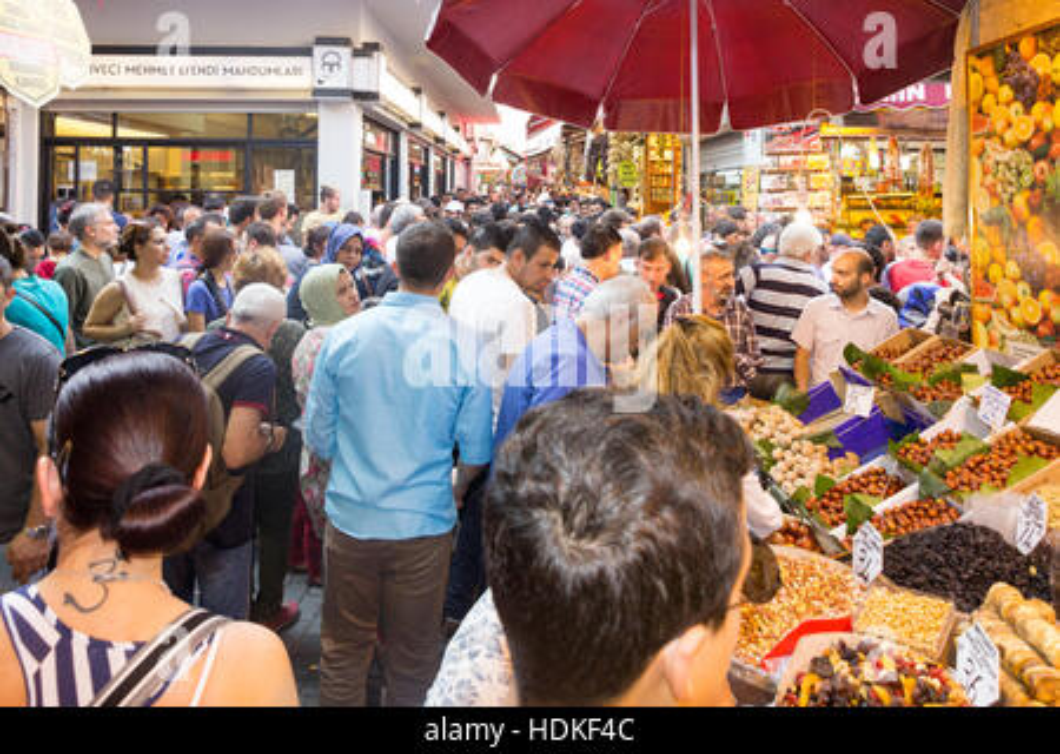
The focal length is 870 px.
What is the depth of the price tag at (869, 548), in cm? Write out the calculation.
Endpoints: (869, 521), (866, 583)
True span ≈ 19.8 cm
Span in the image = √((869 - 866)² + (583 - 521)²) = 62 px
Distance from the camera = focal length × true span / span in the image = 870 × 19.8 / 62 = 277.8 cm
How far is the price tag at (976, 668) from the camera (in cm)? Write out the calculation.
Endpoints: (976, 622), (977, 706)
True span ≈ 20.0 cm
Span in the image = √((977 - 976)² + (706 - 622)²) = 84 px
Distance from the camera = focal length × true span / span in the image = 870 × 20.0 / 84 = 207.1 cm
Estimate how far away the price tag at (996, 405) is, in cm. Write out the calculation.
Endpoints: (1000, 389), (990, 428)
True span ≈ 16.1 cm
Span in the image = √((1000 - 990)² + (428 - 389)²) = 40 px
Distance from the camera = focal length × true span / span in the image = 870 × 16.1 / 40 = 350.2 cm
